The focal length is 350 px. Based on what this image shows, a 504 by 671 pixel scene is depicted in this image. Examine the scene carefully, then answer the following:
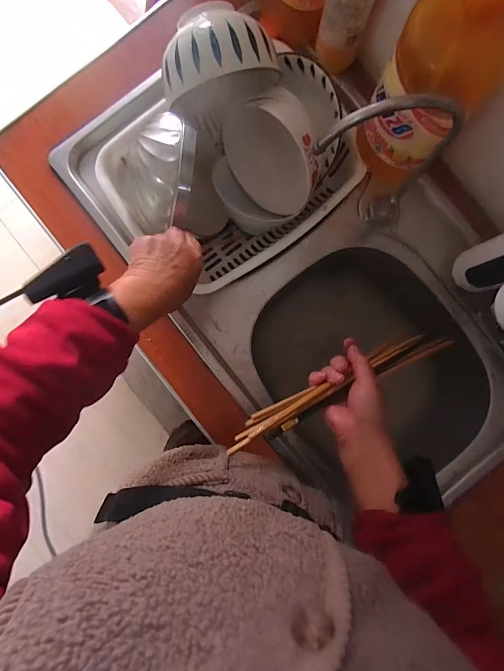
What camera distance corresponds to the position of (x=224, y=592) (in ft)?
0.615

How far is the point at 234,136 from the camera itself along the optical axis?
1.608 ft

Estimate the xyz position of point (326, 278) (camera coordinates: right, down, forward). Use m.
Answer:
(0.132, -0.101, 0.628)

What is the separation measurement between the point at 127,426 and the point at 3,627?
112.2cm

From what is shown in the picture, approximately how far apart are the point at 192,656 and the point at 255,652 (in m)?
0.029

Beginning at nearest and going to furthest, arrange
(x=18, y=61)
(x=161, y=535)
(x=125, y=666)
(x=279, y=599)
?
(x=125, y=666) < (x=279, y=599) < (x=161, y=535) < (x=18, y=61)

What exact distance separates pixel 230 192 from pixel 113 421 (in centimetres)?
97.0

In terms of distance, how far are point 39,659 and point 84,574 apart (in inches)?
1.58

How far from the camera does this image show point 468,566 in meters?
0.301

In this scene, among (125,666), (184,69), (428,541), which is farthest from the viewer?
(184,69)

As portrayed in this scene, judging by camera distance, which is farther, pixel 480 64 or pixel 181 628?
pixel 480 64

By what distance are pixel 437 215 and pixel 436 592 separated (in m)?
0.448

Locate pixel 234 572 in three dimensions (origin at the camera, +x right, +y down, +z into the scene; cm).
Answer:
(-1.0, 13.4, 19.9)

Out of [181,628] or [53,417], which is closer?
[181,628]

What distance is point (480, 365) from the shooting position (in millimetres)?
499

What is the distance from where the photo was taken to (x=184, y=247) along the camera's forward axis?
381mm

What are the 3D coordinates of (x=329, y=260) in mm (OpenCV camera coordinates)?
(137, -132, 622)

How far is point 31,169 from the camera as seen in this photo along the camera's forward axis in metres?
0.509

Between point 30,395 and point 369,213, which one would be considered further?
point 369,213

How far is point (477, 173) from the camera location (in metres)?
0.455

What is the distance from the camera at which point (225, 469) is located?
365 mm

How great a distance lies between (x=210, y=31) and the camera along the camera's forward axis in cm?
37.5

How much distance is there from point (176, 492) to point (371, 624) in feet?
0.664
